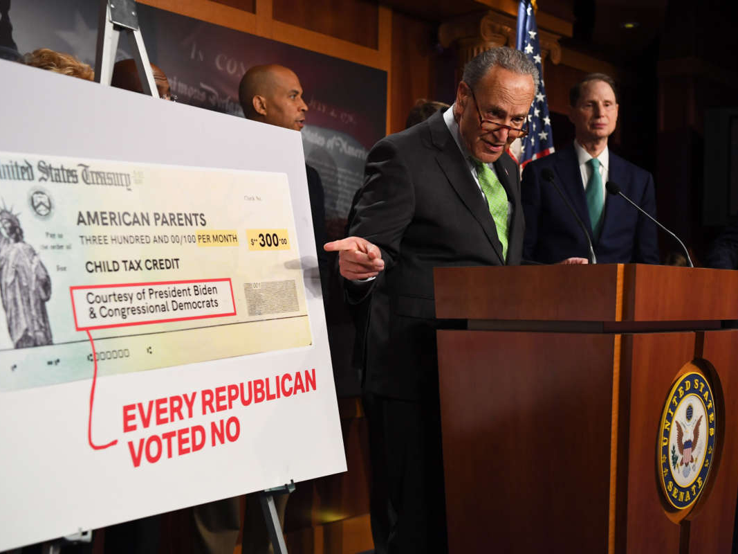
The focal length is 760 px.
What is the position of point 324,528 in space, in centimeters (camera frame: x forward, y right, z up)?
(336, -20, -111)

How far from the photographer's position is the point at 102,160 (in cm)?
132

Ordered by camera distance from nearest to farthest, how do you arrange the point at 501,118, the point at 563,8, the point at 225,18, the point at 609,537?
1. the point at 609,537
2. the point at 501,118
3. the point at 225,18
4. the point at 563,8

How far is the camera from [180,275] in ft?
4.58

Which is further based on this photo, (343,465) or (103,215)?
(343,465)

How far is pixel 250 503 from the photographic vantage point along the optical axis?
260 cm

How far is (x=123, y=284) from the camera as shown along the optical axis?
1.30 meters

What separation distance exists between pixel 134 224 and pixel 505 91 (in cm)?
98

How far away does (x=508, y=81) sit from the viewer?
6.15 ft

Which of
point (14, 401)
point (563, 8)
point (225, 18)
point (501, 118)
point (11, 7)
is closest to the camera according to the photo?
point (14, 401)

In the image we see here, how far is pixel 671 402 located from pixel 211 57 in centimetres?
227

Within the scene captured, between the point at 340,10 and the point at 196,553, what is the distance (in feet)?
8.20

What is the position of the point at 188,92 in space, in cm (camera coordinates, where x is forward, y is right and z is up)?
(298, -71, 72)

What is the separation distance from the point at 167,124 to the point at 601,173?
81.5 inches

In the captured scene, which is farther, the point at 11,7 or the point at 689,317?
the point at 11,7

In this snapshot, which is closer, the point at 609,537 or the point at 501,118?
the point at 609,537

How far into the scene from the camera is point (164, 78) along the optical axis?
2551 millimetres

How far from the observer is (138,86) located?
2293 millimetres

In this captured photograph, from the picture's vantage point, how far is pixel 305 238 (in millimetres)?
1675

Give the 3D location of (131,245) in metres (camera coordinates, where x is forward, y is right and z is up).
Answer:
(1.33, -0.42, 0.06)

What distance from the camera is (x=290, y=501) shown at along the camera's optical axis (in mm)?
3206

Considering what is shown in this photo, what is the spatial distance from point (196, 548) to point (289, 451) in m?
1.11

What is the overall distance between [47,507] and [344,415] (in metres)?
2.27
